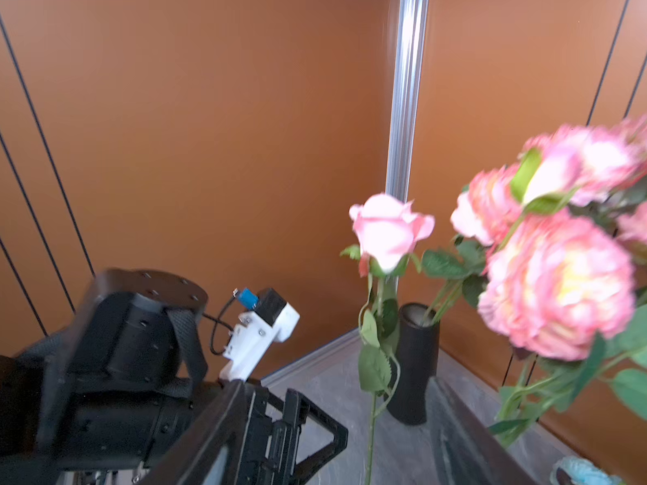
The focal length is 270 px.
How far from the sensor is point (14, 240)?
0.382 metres

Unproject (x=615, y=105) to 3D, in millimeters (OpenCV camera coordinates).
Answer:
(406, -178, 358)

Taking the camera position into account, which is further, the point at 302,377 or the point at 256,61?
the point at 302,377

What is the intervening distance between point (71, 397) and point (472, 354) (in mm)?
711

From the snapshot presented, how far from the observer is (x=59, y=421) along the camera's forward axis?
16.7cm

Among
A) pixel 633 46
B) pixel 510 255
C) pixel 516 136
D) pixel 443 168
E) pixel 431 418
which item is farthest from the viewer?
pixel 443 168

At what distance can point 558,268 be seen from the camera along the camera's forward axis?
138mm

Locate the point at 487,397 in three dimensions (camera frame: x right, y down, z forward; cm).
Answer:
(35.2, 30.9, 58.0)

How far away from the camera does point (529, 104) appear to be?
1.442 ft

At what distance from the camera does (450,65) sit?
0.534 meters

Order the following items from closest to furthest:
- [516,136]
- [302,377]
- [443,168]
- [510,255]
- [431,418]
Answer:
[431,418] < [510,255] < [516,136] < [443,168] < [302,377]

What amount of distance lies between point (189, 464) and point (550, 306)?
16.5 cm

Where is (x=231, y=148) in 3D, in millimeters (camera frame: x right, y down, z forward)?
(-159, -153, 482)

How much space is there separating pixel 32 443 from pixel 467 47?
0.711 m

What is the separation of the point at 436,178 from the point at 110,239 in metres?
0.630

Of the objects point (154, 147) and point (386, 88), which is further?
point (386, 88)

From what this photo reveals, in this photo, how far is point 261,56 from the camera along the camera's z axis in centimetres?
45.5

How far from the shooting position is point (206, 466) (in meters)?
0.070

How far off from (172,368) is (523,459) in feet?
1.974

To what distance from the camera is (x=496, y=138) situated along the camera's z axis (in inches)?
19.44

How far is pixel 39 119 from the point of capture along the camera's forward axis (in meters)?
0.355

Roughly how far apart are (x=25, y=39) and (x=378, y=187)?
613 millimetres

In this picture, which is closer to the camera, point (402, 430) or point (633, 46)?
point (633, 46)
